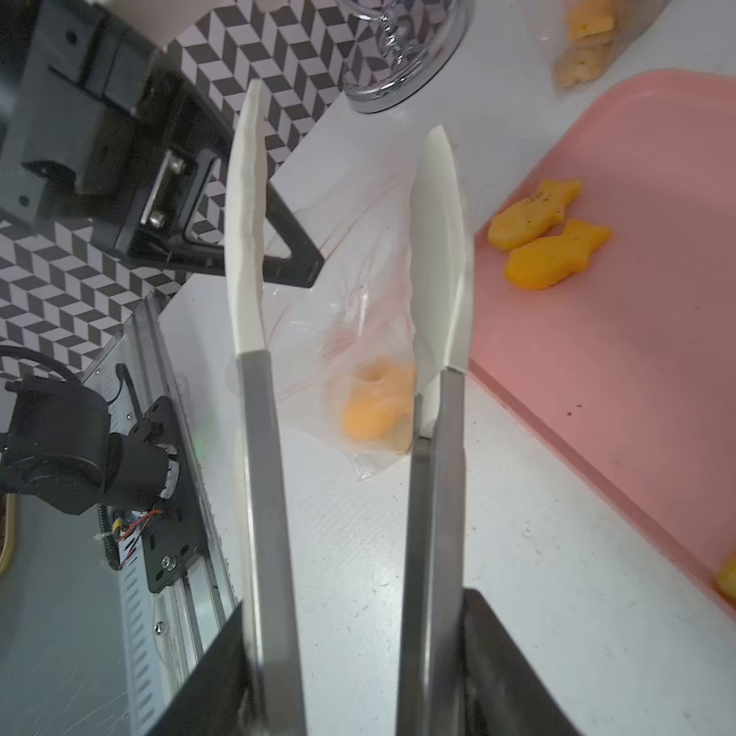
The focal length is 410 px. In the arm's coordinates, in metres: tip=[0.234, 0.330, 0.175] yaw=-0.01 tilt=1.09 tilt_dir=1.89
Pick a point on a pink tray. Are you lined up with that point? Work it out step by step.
Pink tray: pixel (698, 366)
Where the gripper would land if it went straight down: (495, 633)
Offset right in the picture ≈ 0.120 m
Offset up in the picture ≈ 0.109 m
Picture right, in the arm's axes = (cos(yaw), sin(yaw)) = (cos(-0.01), sin(-0.01)) = (1.000, -0.010)
Picture up, in the arm's axes = (-sin(yaw), cos(yaw)) = (0.010, 1.000)
Move = offset right × picture right + offset up × picture up = 0.120 × (1.000, -0.010) + 0.109 × (0.010, 1.000) = (0.121, 0.108) m
Goal = tip + move = (0.234, 0.330) + (0.121, 0.108) = (0.355, 0.438) m
Length of the move = √(0.121² + 0.108²) = 0.162 m
Lined up (within 0.02 m)? 0.162 ≥ 0.02, so no
